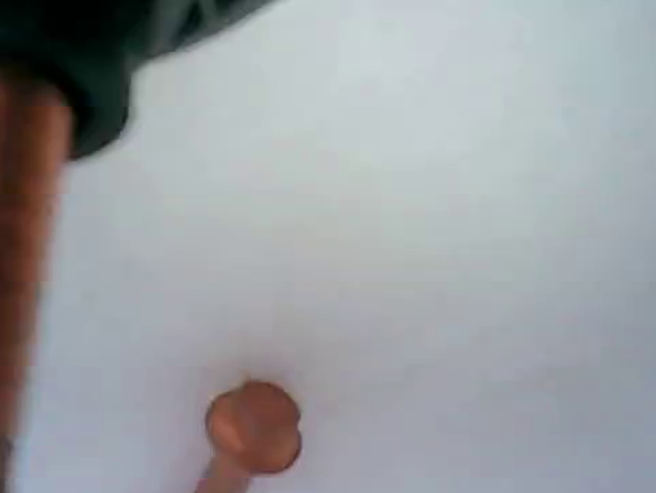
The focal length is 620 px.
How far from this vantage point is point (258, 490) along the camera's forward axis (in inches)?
8.58

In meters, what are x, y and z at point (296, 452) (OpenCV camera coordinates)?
(-0.011, 0.073, 0.221)

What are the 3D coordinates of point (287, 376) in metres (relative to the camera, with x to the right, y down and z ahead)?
(-0.016, 0.050, 0.242)

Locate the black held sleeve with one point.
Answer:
(104, 108)

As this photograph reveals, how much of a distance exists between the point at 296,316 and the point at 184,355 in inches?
1.89

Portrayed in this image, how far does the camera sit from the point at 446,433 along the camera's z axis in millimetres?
229

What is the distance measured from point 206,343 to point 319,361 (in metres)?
0.05

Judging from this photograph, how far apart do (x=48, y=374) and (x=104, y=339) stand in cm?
2.5

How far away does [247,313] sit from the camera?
25.8 centimetres

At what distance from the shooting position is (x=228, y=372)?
9.56 inches

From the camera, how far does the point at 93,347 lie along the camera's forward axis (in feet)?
0.82

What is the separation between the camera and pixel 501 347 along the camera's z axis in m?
0.25

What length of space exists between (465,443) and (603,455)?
46 mm

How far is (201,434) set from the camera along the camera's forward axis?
0.23m

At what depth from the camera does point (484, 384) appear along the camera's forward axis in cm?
24.0

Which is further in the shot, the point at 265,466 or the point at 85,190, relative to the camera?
the point at 85,190
